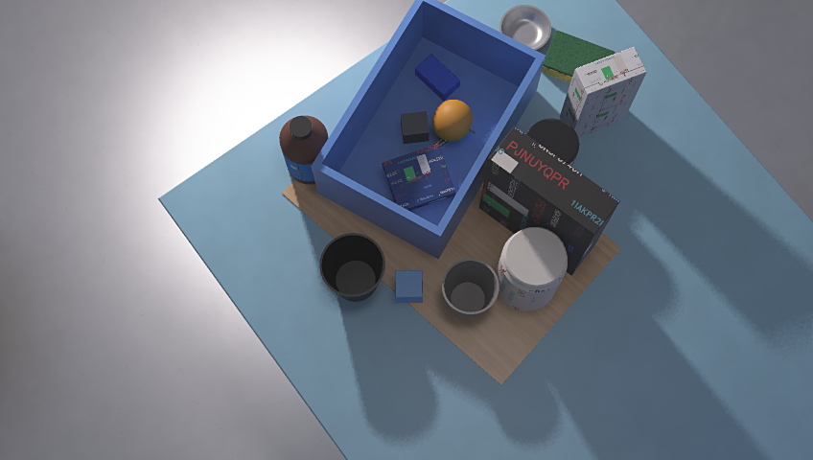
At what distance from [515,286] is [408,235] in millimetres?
185

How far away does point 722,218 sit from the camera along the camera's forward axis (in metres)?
1.64

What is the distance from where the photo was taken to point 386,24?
2675 millimetres

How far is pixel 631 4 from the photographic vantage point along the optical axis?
2686 mm

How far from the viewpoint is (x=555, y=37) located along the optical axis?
5.545 ft

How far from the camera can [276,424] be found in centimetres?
241.6

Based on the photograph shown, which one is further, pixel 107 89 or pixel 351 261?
pixel 107 89

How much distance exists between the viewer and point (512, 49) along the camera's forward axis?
1594mm

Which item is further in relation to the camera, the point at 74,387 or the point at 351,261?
the point at 74,387

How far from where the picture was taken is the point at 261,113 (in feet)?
8.58

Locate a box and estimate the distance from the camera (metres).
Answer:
(545, 195), 1.427 metres

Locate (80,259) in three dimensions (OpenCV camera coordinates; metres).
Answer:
(-0.722, 0.065, 2.520)

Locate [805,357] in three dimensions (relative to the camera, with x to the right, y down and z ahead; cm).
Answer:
(55.5, 17.8, 158.4)

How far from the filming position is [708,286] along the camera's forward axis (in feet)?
5.29

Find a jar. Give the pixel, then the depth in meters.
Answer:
[531, 268], 1.474 meters

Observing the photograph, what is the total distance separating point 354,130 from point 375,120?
2.87 inches

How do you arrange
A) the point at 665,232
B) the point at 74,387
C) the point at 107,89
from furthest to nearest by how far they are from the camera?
the point at 107,89 > the point at 74,387 > the point at 665,232

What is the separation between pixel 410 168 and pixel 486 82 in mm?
190

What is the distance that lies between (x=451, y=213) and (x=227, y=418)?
1089 millimetres
